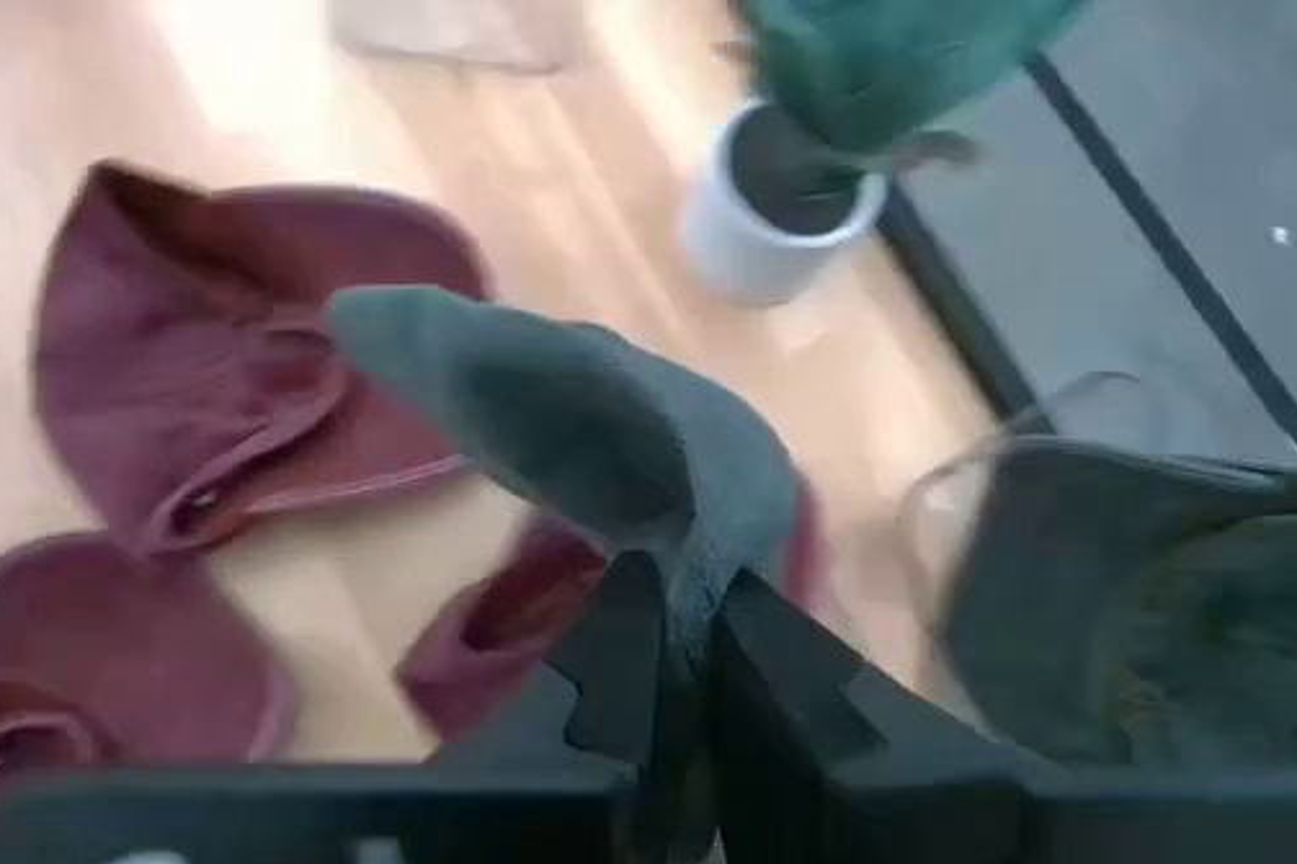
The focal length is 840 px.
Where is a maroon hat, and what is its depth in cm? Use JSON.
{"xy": [217, 424], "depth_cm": 40.1}
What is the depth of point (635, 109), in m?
0.519
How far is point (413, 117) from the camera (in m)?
0.489
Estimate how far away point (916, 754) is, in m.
0.059
